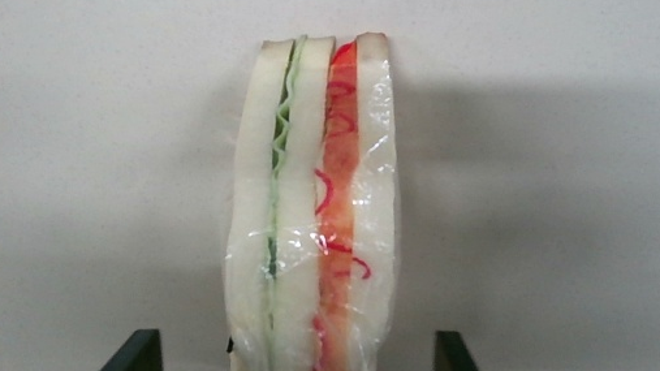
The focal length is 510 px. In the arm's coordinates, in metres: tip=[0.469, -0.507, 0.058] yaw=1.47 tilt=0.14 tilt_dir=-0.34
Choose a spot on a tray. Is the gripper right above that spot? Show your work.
Tray: pixel (563, 7)
Spot straight below the gripper: (301, 341)
Error right in the picture ≈ 0.092 m
Error up in the picture ≈ 0.104 m
Picture right, in the arm's axes = (cos(yaw), sin(yaw)) = (cos(1.47), sin(1.47)) = (0.101, 0.995)
Picture up, in the arm's axes = (-sin(yaw), cos(yaw)) = (-0.995, 0.101)
Move = error right × picture right + error up × picture up = 0.092 × (0.101, 0.995) + 0.104 × (-0.995, 0.101) = (-0.094, 0.102) m
New position = tip + move = (0.469, -0.507) + (-0.094, 0.102) = (0.375, -0.405) m
Distance to move = √((-0.094)² + 0.102²) = 0.139 m
Lined up (within 0.02 m)? 0.139 ≥ 0.02, so no
